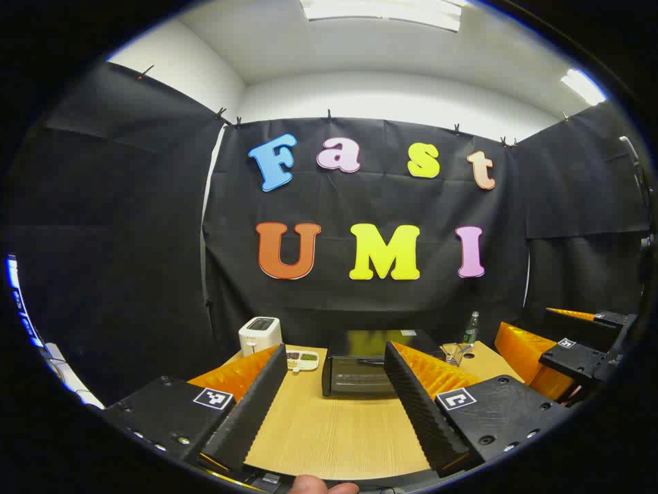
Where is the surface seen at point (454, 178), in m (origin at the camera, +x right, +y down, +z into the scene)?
(0.640, -0.411, 0.945)

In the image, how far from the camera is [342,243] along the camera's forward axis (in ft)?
3.105

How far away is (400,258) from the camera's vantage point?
0.926m

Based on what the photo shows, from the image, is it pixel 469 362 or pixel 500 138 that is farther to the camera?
pixel 500 138

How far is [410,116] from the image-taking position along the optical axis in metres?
1.006

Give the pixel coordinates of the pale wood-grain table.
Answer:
[343,432]

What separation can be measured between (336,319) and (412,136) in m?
1.120

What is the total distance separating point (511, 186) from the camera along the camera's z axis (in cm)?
82.4

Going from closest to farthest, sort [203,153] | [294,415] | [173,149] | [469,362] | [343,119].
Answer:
1. [294,415]
2. [469,362]
3. [173,149]
4. [203,153]
5. [343,119]

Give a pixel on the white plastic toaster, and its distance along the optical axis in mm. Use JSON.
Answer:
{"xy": [259, 333], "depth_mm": 639}

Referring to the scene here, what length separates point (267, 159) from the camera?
3.253 feet

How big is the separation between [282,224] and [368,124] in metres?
0.751

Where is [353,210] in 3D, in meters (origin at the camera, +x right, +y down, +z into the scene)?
(0.107, -0.186, 0.961)

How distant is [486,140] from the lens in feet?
2.943

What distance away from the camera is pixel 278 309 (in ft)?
3.021

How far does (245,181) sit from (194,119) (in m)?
0.489

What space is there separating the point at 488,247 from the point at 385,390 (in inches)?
34.55

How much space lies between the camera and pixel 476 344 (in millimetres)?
683

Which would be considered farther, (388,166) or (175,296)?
(388,166)
